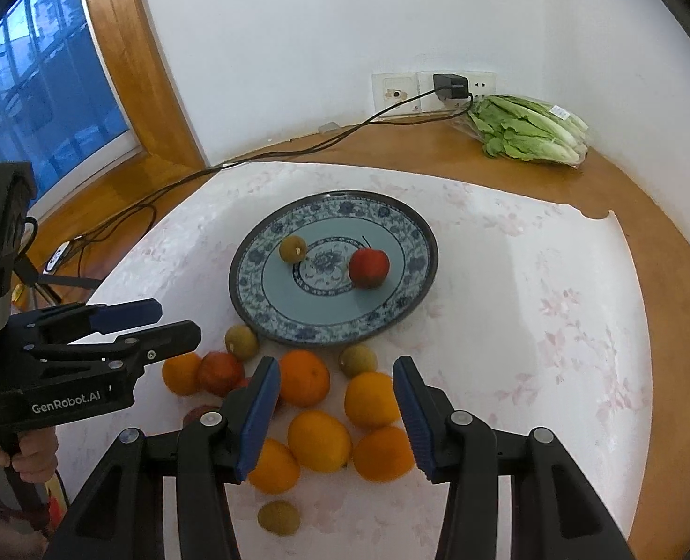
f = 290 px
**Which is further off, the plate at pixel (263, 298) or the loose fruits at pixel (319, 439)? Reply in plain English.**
Given the plate at pixel (263, 298) and the loose fruits at pixel (319, 439), the farther one from the lens is the plate.

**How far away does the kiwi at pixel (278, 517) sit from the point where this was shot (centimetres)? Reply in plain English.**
Along the camera's viewing axis, the kiwi at pixel (278, 517) is 11.5 cm out.

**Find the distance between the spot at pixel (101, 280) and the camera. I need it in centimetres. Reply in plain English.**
Relative to the camera, the spot at pixel (101, 280) sits at a depth of 30.3 cm.

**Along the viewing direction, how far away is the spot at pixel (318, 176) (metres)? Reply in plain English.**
In this image, the depth of the spot at pixel (318, 176) is roughly 0.369 m.

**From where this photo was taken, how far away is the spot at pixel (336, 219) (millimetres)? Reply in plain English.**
Along the camera's viewing axis, the spot at pixel (336, 219) is 285 mm out.

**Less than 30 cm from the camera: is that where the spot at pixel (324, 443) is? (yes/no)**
Yes.

